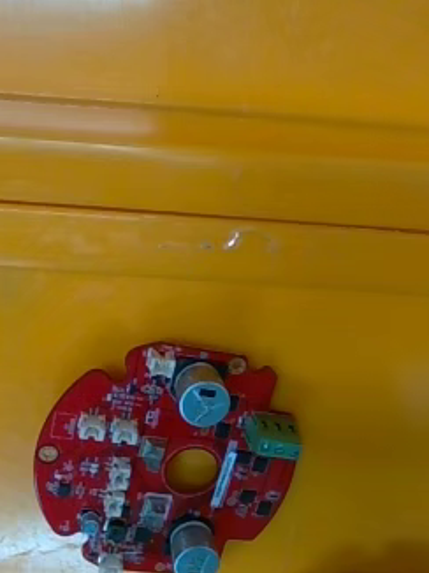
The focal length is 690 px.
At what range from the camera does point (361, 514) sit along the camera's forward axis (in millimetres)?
255

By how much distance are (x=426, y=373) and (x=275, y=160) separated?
0.118 meters

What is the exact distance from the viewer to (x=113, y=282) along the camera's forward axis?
227mm

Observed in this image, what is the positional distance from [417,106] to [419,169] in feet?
0.220

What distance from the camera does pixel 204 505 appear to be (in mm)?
246

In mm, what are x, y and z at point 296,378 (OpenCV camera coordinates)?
(28, 32, 239)

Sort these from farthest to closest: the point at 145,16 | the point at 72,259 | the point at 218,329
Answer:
the point at 218,329 → the point at 145,16 → the point at 72,259

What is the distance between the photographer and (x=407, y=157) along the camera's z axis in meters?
0.168

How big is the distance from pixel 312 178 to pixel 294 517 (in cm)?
14.8

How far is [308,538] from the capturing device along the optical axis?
258 millimetres

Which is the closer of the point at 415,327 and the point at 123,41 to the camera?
the point at 123,41

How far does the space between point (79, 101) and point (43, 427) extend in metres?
0.105

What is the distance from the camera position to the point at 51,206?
158mm

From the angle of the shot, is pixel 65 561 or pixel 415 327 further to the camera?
pixel 65 561

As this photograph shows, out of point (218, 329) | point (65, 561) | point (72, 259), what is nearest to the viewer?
point (72, 259)

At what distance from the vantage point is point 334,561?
0.858ft

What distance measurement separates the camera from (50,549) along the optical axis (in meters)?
0.256

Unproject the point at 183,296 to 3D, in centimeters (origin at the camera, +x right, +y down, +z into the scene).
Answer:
(-1.0, 0.3, 22.9)

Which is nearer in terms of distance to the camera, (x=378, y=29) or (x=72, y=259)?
(x=72, y=259)

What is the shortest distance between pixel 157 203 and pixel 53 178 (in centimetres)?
2.4

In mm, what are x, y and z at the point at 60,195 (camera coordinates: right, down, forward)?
(-35, -20, 157)

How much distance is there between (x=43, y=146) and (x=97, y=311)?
85 millimetres

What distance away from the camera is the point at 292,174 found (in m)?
0.157
